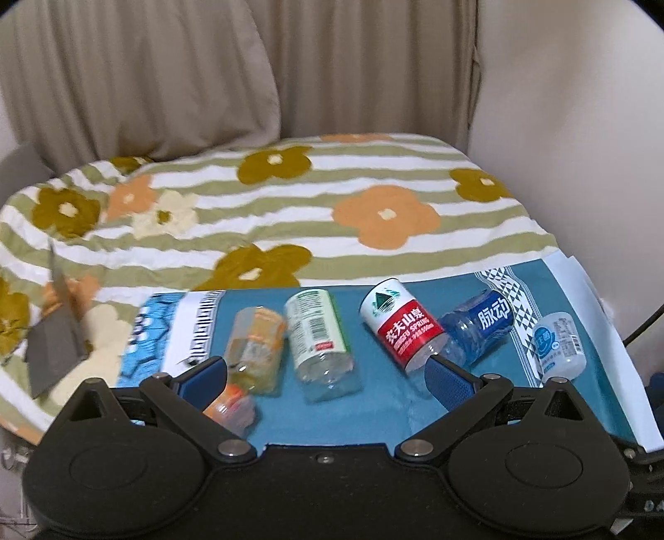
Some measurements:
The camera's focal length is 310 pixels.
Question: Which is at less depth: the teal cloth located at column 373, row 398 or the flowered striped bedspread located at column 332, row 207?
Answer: It's the teal cloth.

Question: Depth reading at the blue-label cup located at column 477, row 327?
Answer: It's roughly 29.9 cm from the lens.

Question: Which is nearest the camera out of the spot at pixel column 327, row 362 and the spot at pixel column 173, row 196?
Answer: The spot at pixel column 327, row 362 sits closer.

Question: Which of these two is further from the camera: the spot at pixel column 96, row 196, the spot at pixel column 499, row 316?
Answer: Probably the spot at pixel column 96, row 196.

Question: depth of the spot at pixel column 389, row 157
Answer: Maybe 102.8 cm.

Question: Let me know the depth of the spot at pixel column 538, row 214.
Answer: 89.9 cm from the camera.

